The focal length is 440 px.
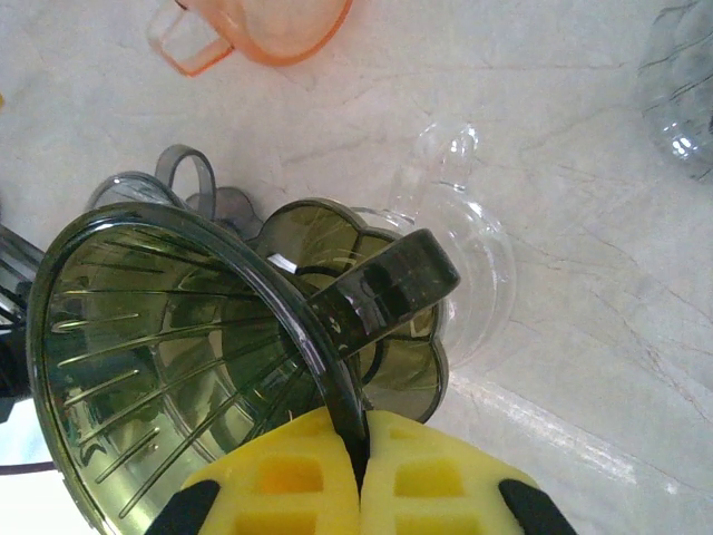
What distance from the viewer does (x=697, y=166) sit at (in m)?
0.195

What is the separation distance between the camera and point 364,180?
0.271 metres

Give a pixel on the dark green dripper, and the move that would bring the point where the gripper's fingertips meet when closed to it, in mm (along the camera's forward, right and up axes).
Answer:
(168, 347), offset (53, -63, 9)

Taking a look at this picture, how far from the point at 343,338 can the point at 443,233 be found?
18.1 centimetres

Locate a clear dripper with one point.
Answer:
(468, 262)

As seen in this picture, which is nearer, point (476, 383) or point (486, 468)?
point (486, 468)

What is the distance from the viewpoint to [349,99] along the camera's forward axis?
27.0 cm

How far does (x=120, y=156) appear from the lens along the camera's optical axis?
372mm

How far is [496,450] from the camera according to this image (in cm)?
25.2

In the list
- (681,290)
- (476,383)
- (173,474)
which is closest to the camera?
(173,474)

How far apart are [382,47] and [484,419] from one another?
226 millimetres

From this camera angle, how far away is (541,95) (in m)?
0.222

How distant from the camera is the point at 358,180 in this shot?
0.273m

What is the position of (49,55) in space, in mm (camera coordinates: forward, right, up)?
(401, -279, 198)

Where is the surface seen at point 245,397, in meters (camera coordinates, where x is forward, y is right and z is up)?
(0.150, -0.036, -0.044)

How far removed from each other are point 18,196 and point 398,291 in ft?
1.700

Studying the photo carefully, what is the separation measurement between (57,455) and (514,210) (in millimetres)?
221

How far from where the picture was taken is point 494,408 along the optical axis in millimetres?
250

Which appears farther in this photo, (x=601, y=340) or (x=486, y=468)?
(x=601, y=340)
